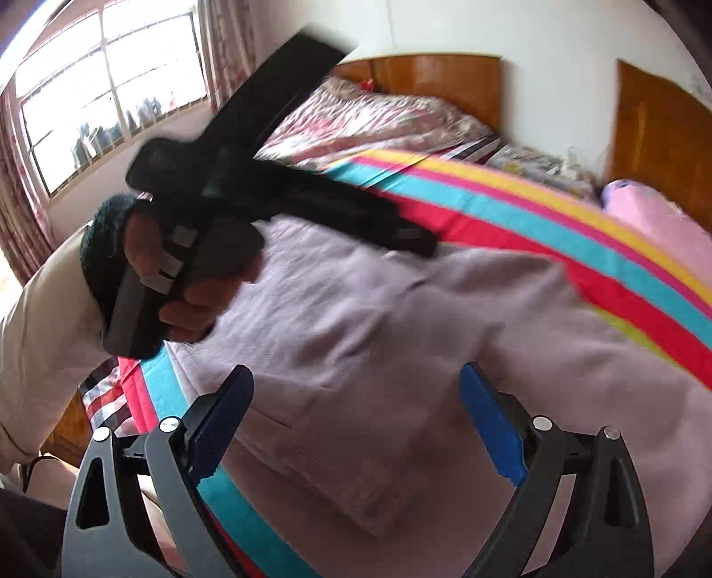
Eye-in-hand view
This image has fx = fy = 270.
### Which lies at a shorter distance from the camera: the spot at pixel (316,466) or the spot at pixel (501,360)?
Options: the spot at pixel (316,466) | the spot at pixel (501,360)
the spot at pixel (316,466)

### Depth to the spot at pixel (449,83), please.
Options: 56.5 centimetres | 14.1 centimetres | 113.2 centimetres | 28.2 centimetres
113.2 centimetres

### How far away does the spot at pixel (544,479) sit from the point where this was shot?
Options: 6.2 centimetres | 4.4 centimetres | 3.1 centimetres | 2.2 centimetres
4.4 centimetres

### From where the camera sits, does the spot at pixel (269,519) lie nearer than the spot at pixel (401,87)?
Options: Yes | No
Yes

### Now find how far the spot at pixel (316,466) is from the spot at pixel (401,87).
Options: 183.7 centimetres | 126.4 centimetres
183.7 centimetres

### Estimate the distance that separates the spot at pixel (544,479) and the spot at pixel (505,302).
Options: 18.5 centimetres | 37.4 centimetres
18.5 centimetres

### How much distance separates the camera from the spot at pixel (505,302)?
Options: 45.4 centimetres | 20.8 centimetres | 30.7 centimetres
20.8 centimetres

